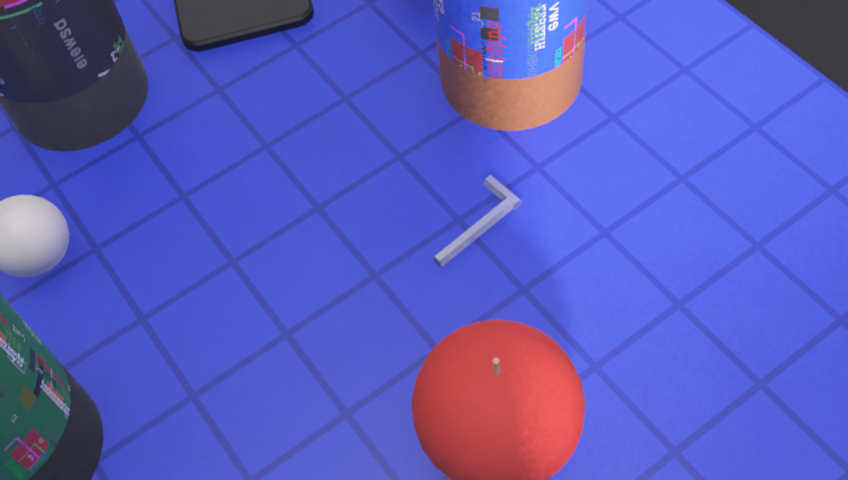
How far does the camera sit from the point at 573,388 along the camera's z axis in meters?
0.394

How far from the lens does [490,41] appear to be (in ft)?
1.553

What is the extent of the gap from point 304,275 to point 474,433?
14.5cm

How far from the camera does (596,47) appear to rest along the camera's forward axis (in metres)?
0.553

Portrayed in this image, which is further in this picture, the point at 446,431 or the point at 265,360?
the point at 265,360

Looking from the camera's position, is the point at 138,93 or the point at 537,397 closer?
the point at 537,397

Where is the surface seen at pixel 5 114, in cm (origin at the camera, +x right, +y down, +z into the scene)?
(-23.0, -6.9, 56.1)

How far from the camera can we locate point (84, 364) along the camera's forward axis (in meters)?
0.474

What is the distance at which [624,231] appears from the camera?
1.606 feet

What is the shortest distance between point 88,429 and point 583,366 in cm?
21.7

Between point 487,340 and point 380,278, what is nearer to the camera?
point 487,340

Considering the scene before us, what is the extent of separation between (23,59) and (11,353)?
17.4 cm

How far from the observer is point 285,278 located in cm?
49.0

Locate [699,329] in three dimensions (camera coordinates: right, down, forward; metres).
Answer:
(0.124, 0.040, 0.459)

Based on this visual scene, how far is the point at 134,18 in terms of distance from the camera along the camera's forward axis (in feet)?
1.944

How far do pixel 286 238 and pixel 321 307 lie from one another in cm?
4.4

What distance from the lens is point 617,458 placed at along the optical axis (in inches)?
16.93

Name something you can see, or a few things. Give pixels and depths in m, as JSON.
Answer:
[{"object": "ball", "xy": [31, 236], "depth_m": 0.474}]
